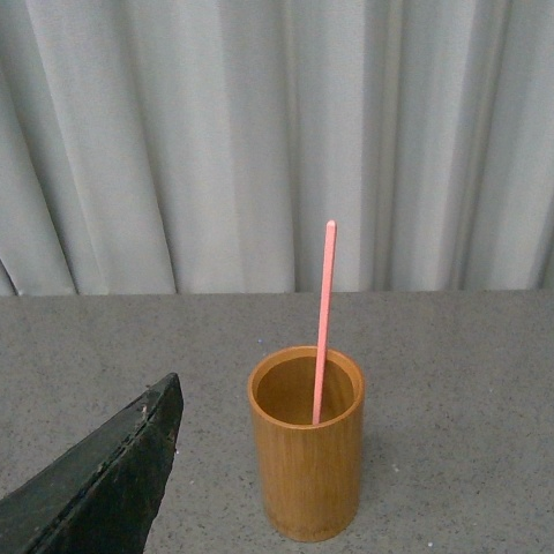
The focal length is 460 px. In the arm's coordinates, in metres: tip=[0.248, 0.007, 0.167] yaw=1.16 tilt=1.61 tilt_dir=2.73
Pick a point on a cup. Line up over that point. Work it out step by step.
Cup: at (308, 462)
Going straight down, the gripper lands: below the image
Offset right in the image ≈ -0.024 m
Offset up in the image ≈ 0.130 m
Image right, in the arm's axes = (cos(yaw), sin(yaw)) = (cos(1.16), sin(1.16)) = (0.399, 0.917)
Image up, in the arm's axes = (-sin(yaw), cos(yaw)) = (-0.917, 0.399)
Move = offset right × image right + offset up × image up = -0.024 × (0.399, 0.917) + 0.130 × (-0.917, 0.399) = (-0.129, 0.030) m
New position = tip + move = (0.248, 0.007) + (-0.129, 0.030) = (0.119, 0.037) m
Length of the move = √((-0.129)² + 0.030²) = 0.132 m
Lined up already (within 0.02 m)? 0.132 ≥ 0.02, so no
